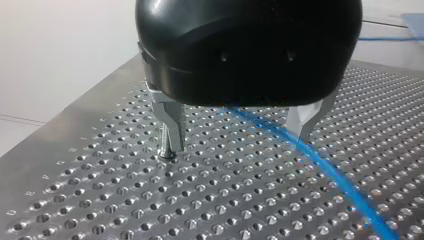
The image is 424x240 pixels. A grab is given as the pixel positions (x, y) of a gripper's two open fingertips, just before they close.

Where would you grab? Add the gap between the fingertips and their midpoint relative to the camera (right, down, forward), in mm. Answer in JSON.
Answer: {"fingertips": [[305, 166], [328, 158]], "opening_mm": 34, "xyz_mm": [104, 34, 311]}

